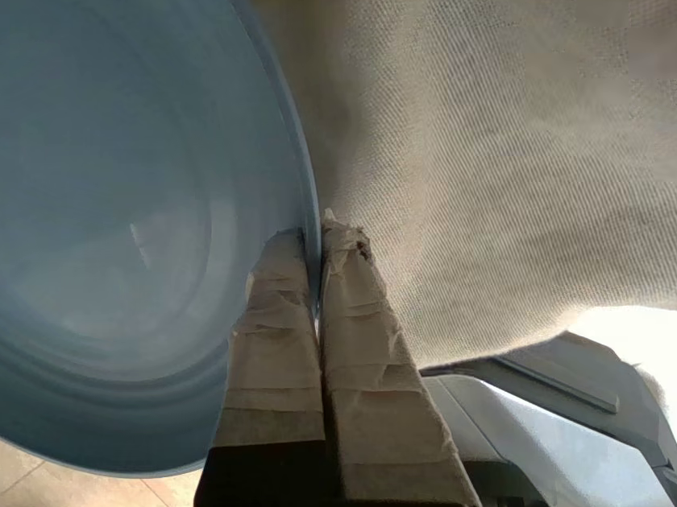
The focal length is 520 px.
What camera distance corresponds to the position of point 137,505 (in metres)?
1.118

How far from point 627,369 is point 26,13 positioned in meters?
0.611

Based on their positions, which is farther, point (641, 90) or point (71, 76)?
point (71, 76)

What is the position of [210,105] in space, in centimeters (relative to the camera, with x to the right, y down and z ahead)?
(-3.4, -3.9, 13.4)

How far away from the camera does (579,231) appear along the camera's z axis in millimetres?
144

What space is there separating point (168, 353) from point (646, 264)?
0.501 ft

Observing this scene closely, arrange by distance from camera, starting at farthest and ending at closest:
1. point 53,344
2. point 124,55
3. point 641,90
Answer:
point 53,344
point 124,55
point 641,90

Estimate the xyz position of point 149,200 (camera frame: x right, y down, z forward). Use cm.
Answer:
(-6.2, -1.7, 16.2)

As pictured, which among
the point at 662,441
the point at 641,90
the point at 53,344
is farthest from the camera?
the point at 662,441

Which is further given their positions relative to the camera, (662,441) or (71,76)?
(662,441)

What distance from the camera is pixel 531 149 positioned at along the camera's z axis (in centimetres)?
13.6

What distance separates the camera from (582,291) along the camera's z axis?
15.0cm

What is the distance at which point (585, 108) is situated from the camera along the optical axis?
0.407ft

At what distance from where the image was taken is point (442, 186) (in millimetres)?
145

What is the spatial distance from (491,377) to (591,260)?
30.2 centimetres

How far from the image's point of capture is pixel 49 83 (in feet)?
0.491

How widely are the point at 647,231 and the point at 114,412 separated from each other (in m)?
0.185

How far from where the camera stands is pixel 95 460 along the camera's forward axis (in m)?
0.181

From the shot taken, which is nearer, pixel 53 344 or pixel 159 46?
pixel 159 46

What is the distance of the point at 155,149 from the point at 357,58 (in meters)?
0.067

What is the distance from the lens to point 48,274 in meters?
0.187

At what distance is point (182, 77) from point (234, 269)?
5.9cm

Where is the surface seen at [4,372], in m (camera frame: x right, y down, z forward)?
(-0.135, 0.048, 0.190)
